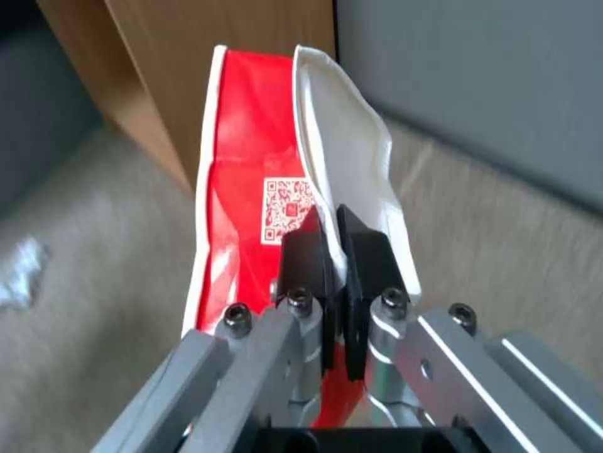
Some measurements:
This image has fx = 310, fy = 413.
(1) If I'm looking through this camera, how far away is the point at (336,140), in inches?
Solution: Roughly 6.0 in
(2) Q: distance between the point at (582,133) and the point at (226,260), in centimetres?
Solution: Roughly 42.6 cm
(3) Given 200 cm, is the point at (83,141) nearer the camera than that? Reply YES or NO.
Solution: YES
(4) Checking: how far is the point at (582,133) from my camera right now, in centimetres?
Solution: Roughly 35.1 cm
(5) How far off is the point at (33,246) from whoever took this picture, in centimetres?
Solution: Roughly 56.8 cm
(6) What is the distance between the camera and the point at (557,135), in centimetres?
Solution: Roughly 36.8 cm
